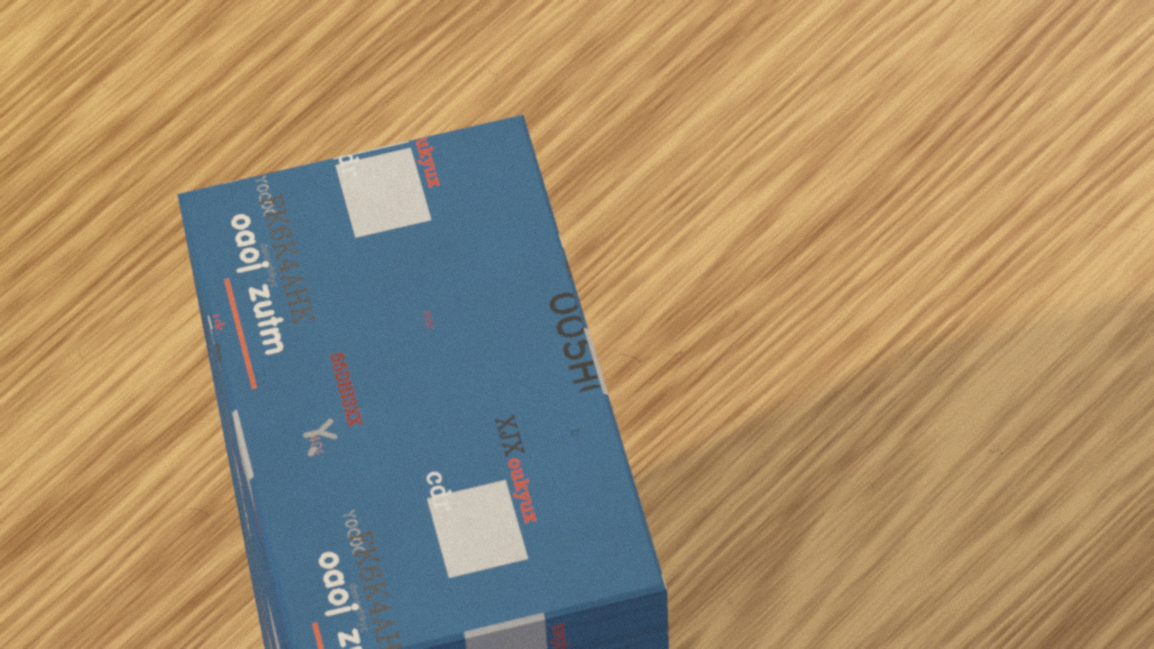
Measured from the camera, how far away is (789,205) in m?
0.974

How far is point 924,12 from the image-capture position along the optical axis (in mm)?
998

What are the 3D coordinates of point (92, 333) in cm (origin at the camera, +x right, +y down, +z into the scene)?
(-10.0, 0.2, 96.3)

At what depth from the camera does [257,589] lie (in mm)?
868

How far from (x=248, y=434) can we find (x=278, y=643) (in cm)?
6.7

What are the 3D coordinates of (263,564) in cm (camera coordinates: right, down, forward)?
(-5.3, 4.1, 78.5)

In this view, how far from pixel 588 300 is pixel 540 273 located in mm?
193

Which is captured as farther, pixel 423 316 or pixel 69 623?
pixel 69 623

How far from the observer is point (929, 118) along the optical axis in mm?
984

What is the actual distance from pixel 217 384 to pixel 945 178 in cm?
22.2

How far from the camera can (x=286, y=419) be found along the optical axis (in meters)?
0.757

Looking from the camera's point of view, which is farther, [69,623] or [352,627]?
[69,623]

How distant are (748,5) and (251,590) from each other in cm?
17.4

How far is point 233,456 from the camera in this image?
813 millimetres

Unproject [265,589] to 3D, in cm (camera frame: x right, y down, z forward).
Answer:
(-5.4, 4.6, 81.0)

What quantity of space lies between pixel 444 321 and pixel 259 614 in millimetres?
151

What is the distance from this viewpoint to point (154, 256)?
0.972 meters

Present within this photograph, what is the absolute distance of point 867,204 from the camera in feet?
3.193

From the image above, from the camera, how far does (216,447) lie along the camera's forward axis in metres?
0.948

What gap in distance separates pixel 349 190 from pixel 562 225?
19.6 cm
